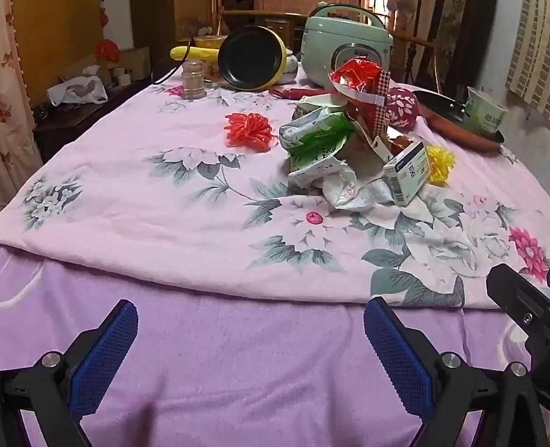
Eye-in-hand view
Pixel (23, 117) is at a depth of 108.0 cm.
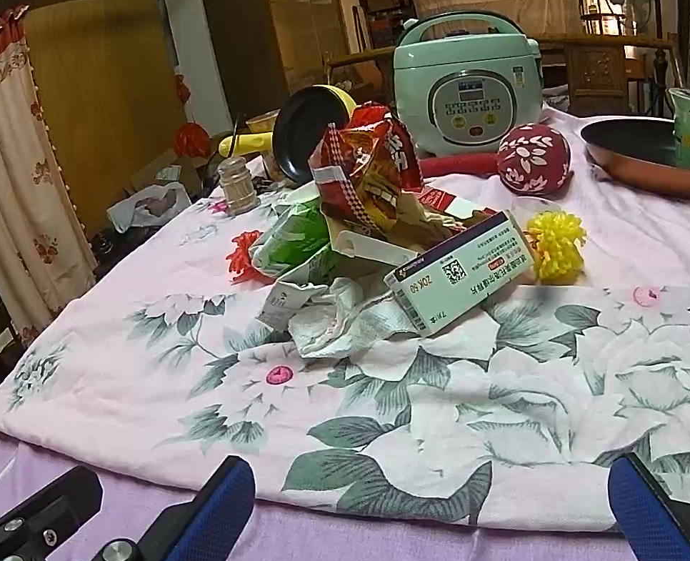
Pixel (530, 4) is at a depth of 391.2 cm.
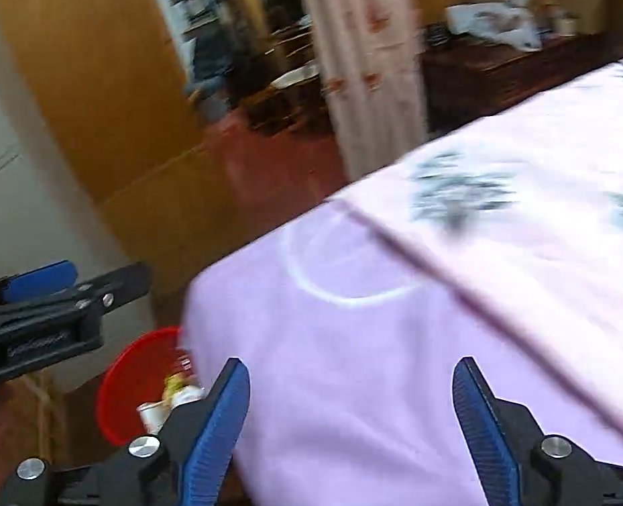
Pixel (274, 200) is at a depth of 227.2 cm.
